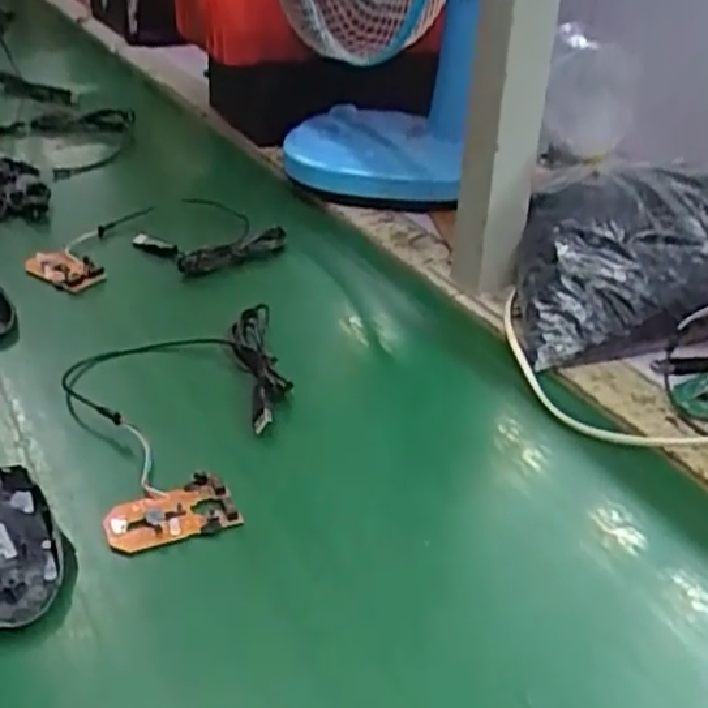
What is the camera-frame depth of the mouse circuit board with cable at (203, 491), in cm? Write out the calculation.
Edge pixels: (61, 386), (268, 322)
Actual span across the view ≈ 13.3 cm
Span in the image = √((268 − 61)² + (386 − 322)²) = 217 px
Focal length ≈ 870 px
Distance from the camera = focal length × actual span ÷ span in the image = 870 × 13.3 ÷ 217 = 53.3 cm
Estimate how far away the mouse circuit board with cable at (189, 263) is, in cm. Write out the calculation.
Edge pixels: (35, 278), (280, 226)
Actual span across the view ≈ 21.6 cm
Span in the image = √((280 − 35)² + (278 − 226)²) = 250 px
Distance from the camera = focal length × actual span ÷ span in the image = 870 × 21.6 ÷ 250 = 75.2 cm
